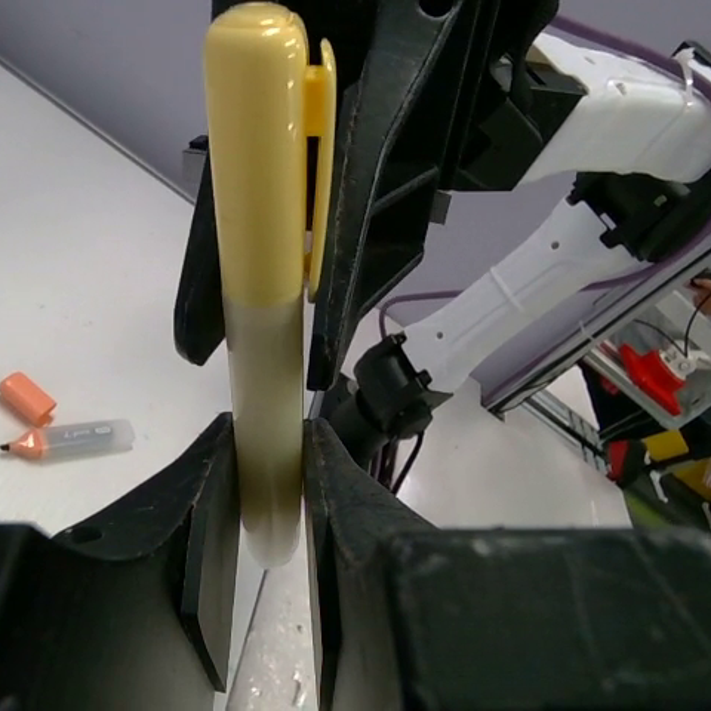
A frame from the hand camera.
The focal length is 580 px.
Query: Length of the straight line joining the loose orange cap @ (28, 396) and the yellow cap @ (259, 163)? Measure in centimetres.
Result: 40.5
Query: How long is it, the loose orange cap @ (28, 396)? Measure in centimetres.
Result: 4.5
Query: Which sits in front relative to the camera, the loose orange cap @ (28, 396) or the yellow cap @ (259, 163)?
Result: yellow cap
